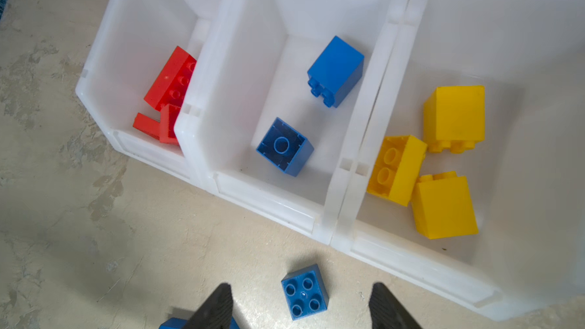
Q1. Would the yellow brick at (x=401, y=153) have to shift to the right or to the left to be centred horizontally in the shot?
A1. Left.

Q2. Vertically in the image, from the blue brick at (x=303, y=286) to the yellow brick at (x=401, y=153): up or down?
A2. Up.

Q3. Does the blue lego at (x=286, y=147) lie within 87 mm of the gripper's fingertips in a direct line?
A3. No.

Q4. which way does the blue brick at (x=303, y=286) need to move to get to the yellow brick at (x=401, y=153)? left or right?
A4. Right.

